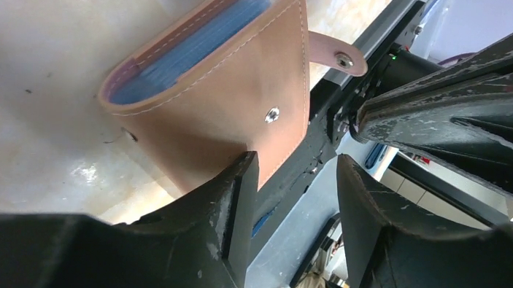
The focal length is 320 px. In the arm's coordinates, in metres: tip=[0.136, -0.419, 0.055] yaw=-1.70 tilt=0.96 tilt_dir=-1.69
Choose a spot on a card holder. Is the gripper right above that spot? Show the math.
Card holder: pixel (232, 108)
Going straight down, the gripper lands at: (265, 144)
Offset right in the picture ≈ -0.015 m
Offset up in the picture ≈ 0.038 m
Picture right, in the arm's axes = (cos(yaw), sin(yaw)) = (cos(-1.70), sin(-1.70)) = (-0.129, -0.992)
Picture up, in the arm's axes = (-sin(yaw), cos(yaw)) = (0.992, -0.129)
Move = offset right * picture right + offset up * picture up = -0.015 * (-0.129, -0.992) + 0.038 * (0.992, -0.129) = (0.040, 0.010) m
New position = tip + move = (0.136, -0.419) + (0.040, 0.010) = (0.176, -0.409) m
Distance to move = sqrt(0.040^2 + 0.010^2) = 0.041 m
Lined up (within 0.02 m)? 0.041 >= 0.02, so no
